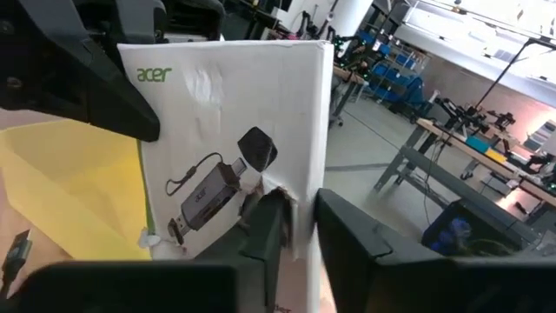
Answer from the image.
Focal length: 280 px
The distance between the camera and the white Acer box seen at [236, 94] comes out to 10.0 centimetres.
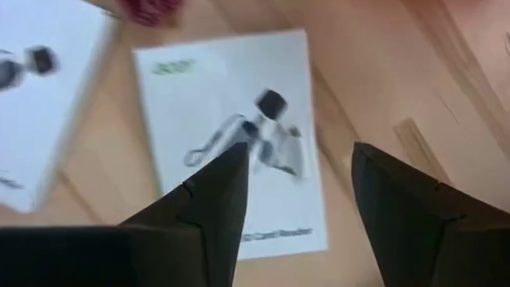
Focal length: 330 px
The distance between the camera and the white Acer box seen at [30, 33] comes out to 16.5 centimetres.
